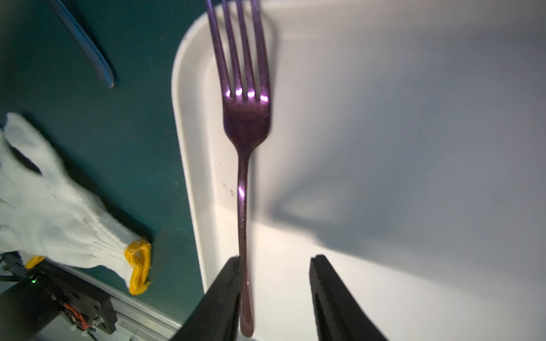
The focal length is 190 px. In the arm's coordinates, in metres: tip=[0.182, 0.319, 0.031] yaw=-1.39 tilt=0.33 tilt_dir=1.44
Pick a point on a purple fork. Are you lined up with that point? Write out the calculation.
Purple fork: at (247, 105)
Spot straight below the gripper: (292, 242)
Error right in the image ≈ -0.022 m
Error up in the image ≈ 0.073 m
Image right, in the arm's axes = (cos(yaw), sin(yaw)) = (cos(-1.39), sin(-1.39)) = (0.180, -0.984)
Image up, in the arm's axes = (-sin(yaw), cos(yaw)) = (0.984, 0.180)
Move = error right × image right + error up × image up = -0.022 × (0.180, -0.984) + 0.073 × (0.984, 0.180) = (0.068, 0.035) m
New position = tip + move = (0.182, 0.319) + (0.068, 0.035) = (0.250, 0.354) m
Length of the move = √(0.068² + 0.035²) = 0.076 m
Lined up (within 0.02 m)? 0.076 ≥ 0.02, so no
